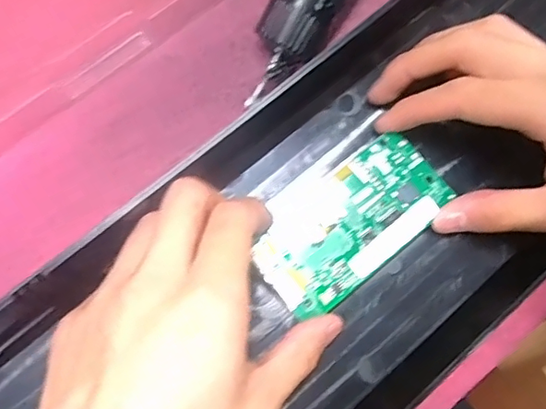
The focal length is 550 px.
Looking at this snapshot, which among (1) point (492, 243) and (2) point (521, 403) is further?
(2) point (521, 403)

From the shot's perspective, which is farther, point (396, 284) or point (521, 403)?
point (521, 403)

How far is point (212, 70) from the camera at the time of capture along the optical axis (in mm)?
288

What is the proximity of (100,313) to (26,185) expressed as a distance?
10.7 centimetres

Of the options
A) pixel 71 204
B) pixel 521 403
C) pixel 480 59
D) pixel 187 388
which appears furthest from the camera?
pixel 521 403

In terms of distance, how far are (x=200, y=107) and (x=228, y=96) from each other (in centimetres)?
1.5

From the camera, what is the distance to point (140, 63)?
0.28 m

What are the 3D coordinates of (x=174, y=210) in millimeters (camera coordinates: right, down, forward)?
(-37, 2, 210)

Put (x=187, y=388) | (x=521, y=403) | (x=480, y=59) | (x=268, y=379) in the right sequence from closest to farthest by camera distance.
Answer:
1. (x=187, y=388)
2. (x=268, y=379)
3. (x=480, y=59)
4. (x=521, y=403)

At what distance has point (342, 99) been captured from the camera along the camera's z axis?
27.6cm

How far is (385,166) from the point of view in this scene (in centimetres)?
26.3

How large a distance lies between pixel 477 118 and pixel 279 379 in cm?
13.7

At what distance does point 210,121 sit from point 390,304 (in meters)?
0.13

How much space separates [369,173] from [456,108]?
0.05 metres

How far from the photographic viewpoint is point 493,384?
618mm

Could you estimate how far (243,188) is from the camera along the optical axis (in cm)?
26.5

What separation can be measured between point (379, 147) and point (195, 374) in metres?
0.14

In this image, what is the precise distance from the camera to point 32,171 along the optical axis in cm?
27.3

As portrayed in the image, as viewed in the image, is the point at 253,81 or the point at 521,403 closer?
the point at 253,81

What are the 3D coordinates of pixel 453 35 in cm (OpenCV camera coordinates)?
(8.1, -7.6, 24.5)

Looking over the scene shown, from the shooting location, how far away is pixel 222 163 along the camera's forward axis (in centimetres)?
29.2

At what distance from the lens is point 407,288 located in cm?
25.7

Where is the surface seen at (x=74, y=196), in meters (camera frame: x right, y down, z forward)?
(-0.097, -0.004, 0.270)
